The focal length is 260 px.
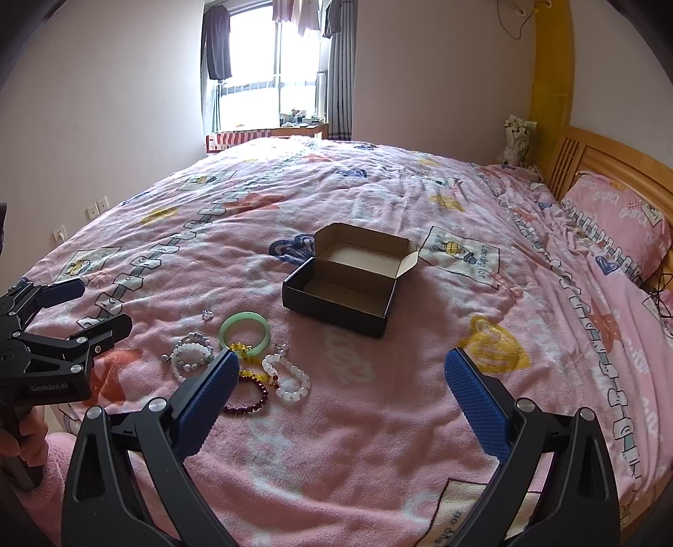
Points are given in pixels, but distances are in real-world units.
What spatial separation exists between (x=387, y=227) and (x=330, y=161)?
2.064 ft

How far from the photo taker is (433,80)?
1480 millimetres

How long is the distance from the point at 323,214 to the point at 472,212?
0.466 m

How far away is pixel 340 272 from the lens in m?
0.425

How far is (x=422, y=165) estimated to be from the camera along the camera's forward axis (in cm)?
111.3

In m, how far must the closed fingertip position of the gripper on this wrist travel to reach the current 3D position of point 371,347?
0.212

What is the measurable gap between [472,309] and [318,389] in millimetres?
279

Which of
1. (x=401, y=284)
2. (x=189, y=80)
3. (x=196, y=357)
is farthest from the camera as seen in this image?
(x=189, y=80)

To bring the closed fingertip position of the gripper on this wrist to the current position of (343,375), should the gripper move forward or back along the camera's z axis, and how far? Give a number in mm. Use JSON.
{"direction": "forward", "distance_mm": 165}

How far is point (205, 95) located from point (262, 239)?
2897 millimetres

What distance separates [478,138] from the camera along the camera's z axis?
1614mm

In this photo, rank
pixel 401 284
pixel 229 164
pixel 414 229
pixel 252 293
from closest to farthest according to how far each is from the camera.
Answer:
pixel 252 293 → pixel 401 284 → pixel 414 229 → pixel 229 164

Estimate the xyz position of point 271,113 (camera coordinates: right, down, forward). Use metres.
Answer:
(-0.786, -1.894, 2.488)

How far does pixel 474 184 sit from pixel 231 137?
86.11 inches

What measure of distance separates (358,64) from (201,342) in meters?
2.208

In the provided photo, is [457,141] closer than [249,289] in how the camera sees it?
No

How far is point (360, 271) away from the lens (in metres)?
0.414

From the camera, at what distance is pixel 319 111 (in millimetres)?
2355

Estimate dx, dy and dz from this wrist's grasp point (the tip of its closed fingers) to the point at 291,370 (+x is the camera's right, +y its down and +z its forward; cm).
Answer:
(-5.9, 7.6, 16.8)

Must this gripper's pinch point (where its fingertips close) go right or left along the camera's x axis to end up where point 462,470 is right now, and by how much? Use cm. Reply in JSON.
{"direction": "right", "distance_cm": 13.0}

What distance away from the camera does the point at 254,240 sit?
51.8cm

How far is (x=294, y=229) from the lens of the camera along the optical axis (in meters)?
0.558

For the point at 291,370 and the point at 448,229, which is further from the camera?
the point at 448,229

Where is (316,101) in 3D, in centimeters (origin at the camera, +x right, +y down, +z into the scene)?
(-24.0, -187.8, 229.5)

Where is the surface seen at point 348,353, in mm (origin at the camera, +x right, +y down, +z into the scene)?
(12, 97, 320)

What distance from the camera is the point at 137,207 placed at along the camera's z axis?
0.643m

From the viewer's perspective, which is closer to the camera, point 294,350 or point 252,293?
point 294,350
